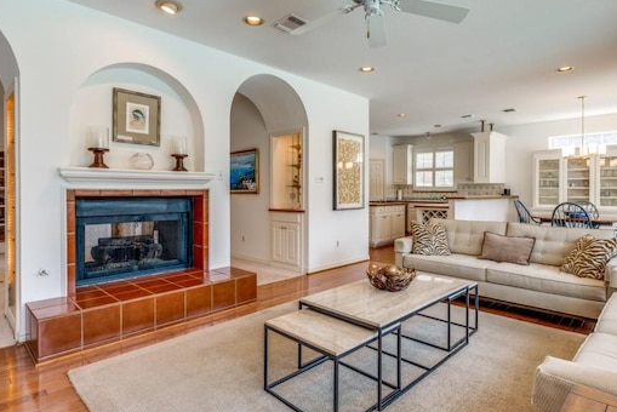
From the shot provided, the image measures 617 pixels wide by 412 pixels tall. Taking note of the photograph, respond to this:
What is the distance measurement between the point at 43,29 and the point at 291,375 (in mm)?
3132

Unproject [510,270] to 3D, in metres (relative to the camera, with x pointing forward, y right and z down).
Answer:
(3.55, 1.95, 0.62)

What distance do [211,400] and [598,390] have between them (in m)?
1.82

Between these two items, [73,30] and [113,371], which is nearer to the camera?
[113,371]

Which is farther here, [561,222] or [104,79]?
[561,222]

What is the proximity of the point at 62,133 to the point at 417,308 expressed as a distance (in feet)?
9.77

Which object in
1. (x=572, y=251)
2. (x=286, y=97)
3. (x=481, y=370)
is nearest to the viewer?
(x=481, y=370)

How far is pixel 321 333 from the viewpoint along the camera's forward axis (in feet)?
6.61

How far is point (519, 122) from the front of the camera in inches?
311

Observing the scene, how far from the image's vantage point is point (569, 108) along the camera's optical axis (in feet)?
21.4

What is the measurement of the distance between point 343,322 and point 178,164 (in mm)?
2435

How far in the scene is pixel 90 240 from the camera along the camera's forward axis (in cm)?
348

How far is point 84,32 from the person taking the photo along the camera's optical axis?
3035 millimetres

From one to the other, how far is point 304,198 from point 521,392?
339 cm

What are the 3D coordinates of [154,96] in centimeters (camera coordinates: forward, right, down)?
(364, -151, -108)

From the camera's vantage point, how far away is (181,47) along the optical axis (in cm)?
363

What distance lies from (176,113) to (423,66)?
114 inches

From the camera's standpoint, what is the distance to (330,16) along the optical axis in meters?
2.42

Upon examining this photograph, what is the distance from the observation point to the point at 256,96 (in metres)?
5.23

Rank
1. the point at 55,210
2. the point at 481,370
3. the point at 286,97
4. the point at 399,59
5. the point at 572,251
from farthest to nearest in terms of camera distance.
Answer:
the point at 286,97 → the point at 399,59 → the point at 572,251 → the point at 55,210 → the point at 481,370

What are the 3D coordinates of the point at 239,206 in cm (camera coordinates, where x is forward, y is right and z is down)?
(618, -115, 1)

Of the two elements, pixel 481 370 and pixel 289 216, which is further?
pixel 289 216

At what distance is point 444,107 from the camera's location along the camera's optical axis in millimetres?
6532
